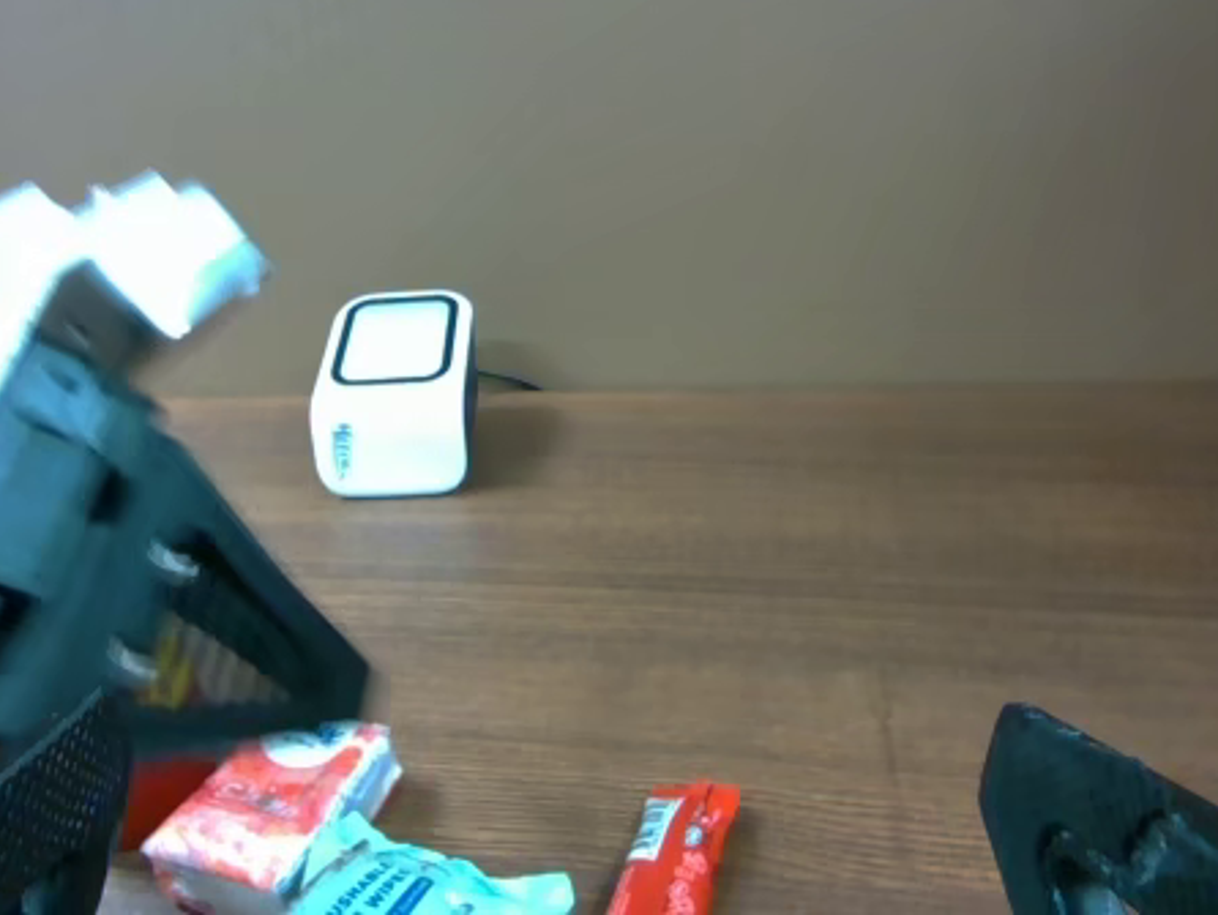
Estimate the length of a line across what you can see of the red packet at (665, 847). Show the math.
Actual size ≈ 2.6 cm
Opposite edges: (635, 839), (716, 862)
Size in the image = √((716 - 635)² + (862 - 839)²) = 84 px
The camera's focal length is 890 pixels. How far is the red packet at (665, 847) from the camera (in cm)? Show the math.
Distance = focal length × actual size / size in the image = 890 × 2.6 / 84 = 27.5 cm
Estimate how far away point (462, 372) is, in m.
0.510
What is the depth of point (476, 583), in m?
0.436
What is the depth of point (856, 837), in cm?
29.1
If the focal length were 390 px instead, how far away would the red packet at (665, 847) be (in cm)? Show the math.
Distance = focal length × actual size / size in the image = 390 × 2.6 / 84 = 12.1 cm
